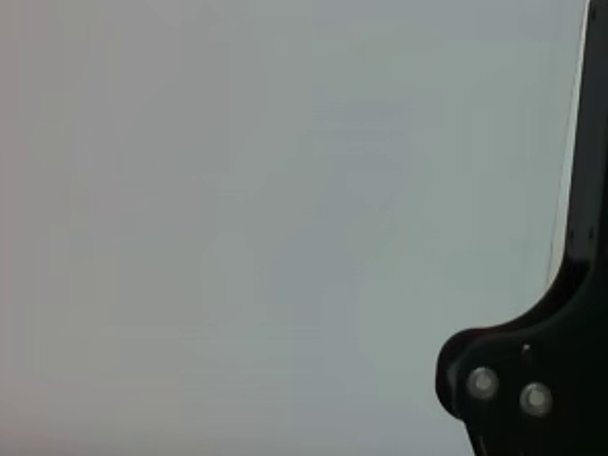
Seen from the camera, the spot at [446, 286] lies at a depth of 81.9 cm.
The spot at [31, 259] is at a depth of 86.1 cm.
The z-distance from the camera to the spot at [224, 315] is 84.6 cm.
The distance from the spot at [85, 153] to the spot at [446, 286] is 25.3 cm.
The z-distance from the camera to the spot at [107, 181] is 84.5 cm.
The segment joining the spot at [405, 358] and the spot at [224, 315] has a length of 12.4 cm.
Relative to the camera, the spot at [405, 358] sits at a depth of 83.0 cm.
